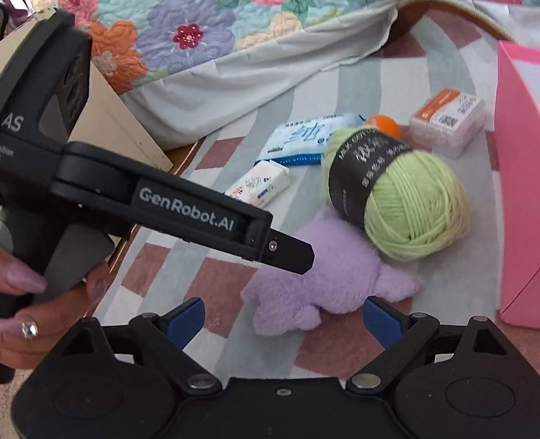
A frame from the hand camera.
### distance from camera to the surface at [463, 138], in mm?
Approximately 213 mm.

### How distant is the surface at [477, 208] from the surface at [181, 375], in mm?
About 240 mm apart.

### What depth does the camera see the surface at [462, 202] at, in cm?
Approximately 14.7 cm.

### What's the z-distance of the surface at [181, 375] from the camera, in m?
Estimated at 0.056 m.

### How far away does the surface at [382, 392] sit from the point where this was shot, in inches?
Maybe 2.0 in.

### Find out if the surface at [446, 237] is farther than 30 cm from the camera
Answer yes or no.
no

